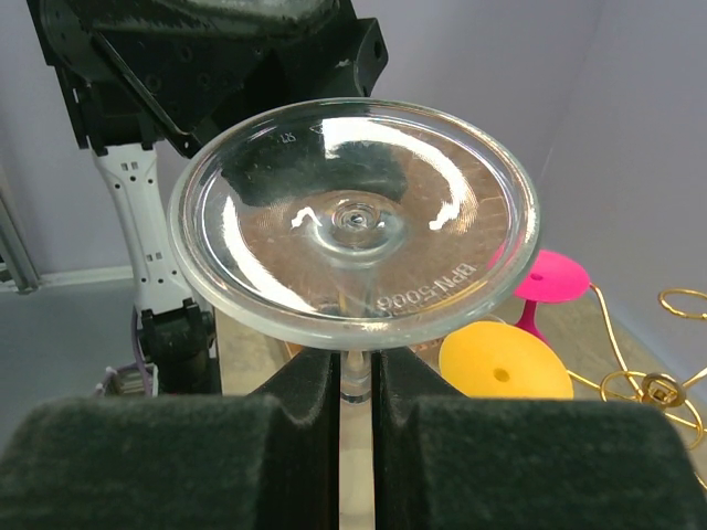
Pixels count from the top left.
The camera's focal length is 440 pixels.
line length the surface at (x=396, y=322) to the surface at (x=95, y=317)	78 centimeters
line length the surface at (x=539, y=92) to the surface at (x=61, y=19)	86 centimeters
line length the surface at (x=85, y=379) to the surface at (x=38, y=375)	7 centimeters
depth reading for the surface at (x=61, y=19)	19 centimeters
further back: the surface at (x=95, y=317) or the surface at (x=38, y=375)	The surface at (x=95, y=317)
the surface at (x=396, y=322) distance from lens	7 centimeters
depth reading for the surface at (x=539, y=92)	85 centimeters
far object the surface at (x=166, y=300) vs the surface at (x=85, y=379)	The surface at (x=85, y=379)
